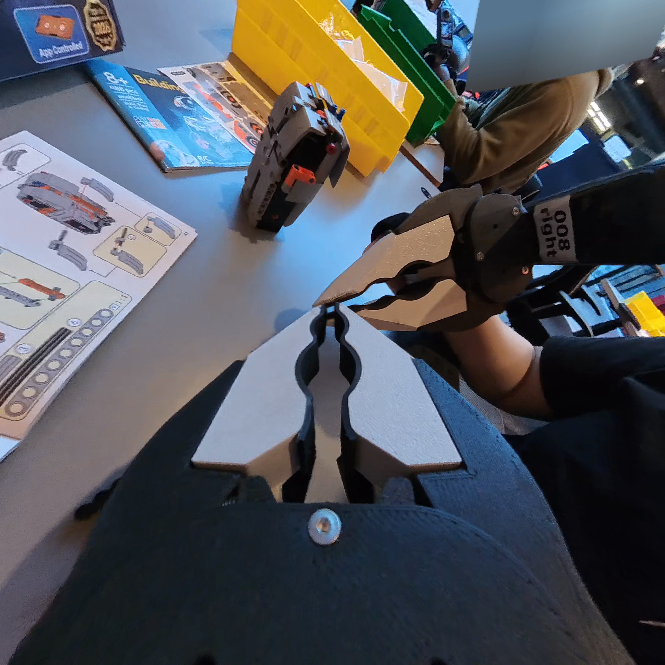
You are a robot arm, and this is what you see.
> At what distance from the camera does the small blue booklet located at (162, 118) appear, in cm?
around 27.4 cm
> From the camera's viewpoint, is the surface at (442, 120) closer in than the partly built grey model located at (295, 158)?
no
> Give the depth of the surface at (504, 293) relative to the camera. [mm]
around 194 mm
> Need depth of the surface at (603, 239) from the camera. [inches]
around 5.7 in
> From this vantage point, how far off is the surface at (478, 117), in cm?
around 101.9 cm
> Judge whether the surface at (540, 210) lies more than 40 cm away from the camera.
no
